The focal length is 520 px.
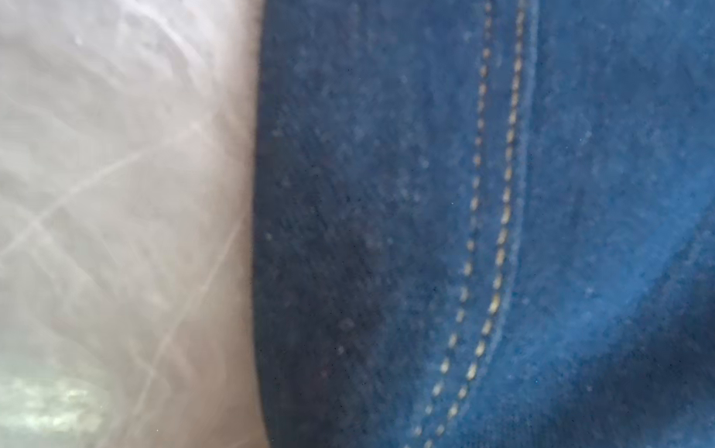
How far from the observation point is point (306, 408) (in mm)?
84

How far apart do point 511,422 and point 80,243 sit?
7.7 centimetres

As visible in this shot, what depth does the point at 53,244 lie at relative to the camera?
7.8cm

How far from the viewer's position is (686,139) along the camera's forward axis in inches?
3.68

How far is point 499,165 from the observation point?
0.088 m

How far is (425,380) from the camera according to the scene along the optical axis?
85 mm

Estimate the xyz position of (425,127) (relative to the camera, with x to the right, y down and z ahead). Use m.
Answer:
(0.011, -0.014, 0.088)

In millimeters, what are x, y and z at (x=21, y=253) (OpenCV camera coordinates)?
(-49, 4, 76)

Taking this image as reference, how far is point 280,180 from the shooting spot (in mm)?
86

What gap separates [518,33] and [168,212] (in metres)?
0.063

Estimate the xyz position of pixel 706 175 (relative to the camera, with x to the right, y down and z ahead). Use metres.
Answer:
(0.062, -0.007, 0.094)

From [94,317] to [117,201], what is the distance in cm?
1.7

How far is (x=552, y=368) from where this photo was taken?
0.091 m

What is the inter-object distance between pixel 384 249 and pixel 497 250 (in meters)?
0.019

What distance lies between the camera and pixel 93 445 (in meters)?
0.078

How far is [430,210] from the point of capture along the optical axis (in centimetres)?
8.7

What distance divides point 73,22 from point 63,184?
0.071 feet
